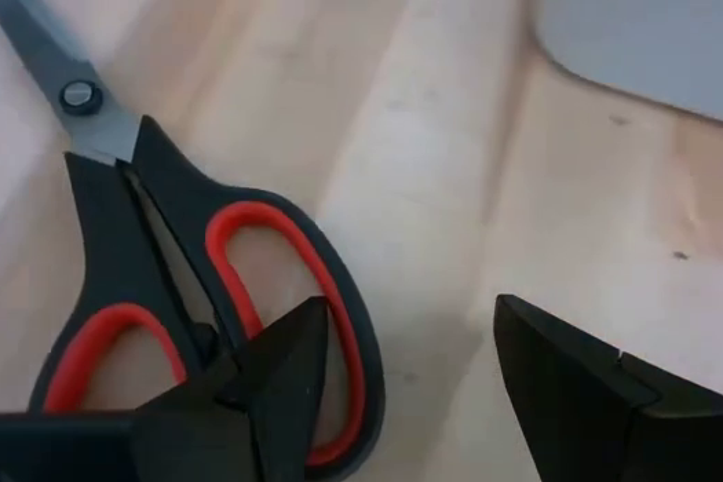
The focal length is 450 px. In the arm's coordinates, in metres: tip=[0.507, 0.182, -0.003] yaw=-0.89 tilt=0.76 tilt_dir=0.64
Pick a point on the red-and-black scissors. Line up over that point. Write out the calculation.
Red-and-black scissors: pixel (229, 285)
Spot straight below the gripper: (422, 319)
Error right in the picture ≈ -0.047 m
Error up in the picture ≈ 0.006 m
Picture right, in the arm's axes = (cos(yaw), sin(yaw)) = (cos(-0.89), sin(-0.89)) = (0.629, -0.777)
Picture up, in the arm's axes = (-sin(yaw), cos(yaw)) = (0.777, 0.629)
Move = error right * picture right + error up * picture up = -0.047 * (0.629, -0.777) + 0.006 * (0.777, 0.629) = (-0.025, 0.040) m
Target = tip + move = (0.507, 0.182) + (-0.025, 0.040) = (0.482, 0.222) m
Length of the move = sqrt((-0.025)^2 + 0.040^2) = 0.047 m
Already lined up (within 0.02 m)? 0.047 >= 0.02, so no
